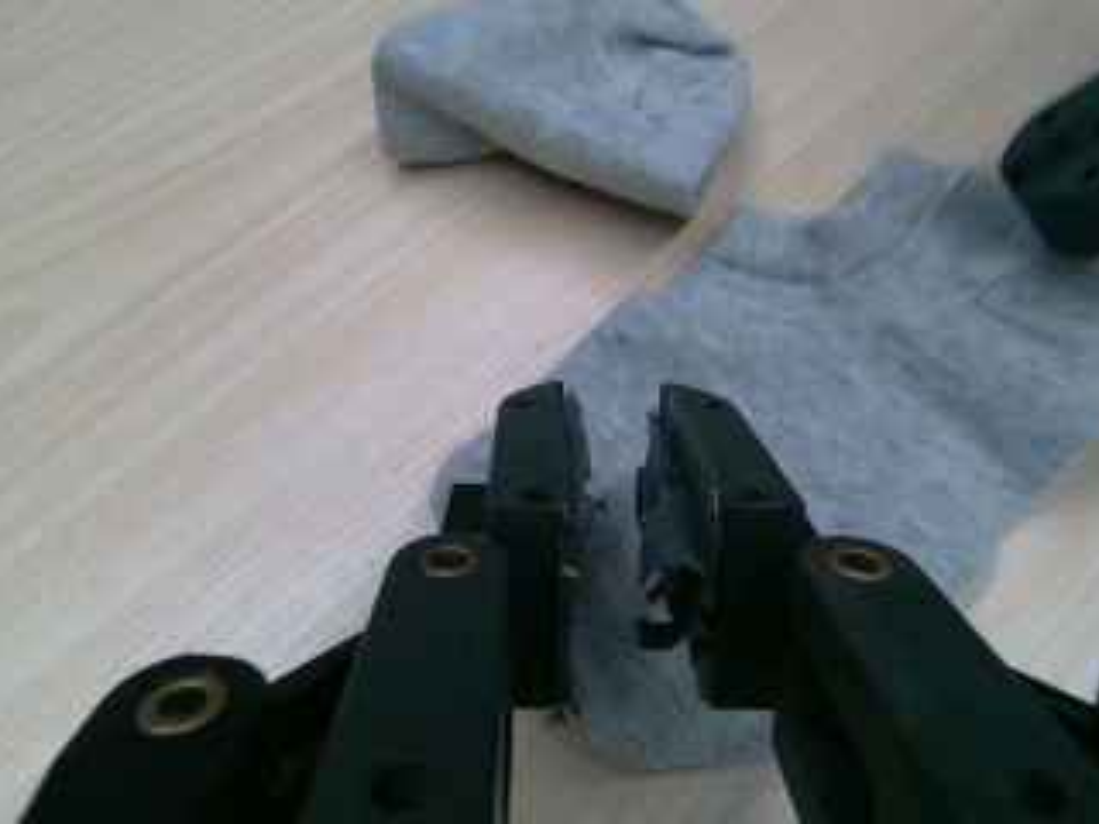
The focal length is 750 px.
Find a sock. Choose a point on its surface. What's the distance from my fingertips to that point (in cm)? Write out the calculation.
Where the fingertips would meet: at (613, 461), depth ≈ 11.4 cm
Sock: at (932, 355), depth ≈ 14.6 cm
Forward = object depth − fingertip depth = 14.6 − 11.4 = 3.2 cm
Right of the fingertips ≈ 6.5 cm
Down from the fingertips ≈ -1.9 cm
Straight-line distance = √(forward² + right² + down²) = √(3.2² + 6.5² + (-1.9)²) = 7.5 cm
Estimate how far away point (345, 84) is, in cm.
20.4
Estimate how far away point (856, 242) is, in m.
0.159
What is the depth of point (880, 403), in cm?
14.5
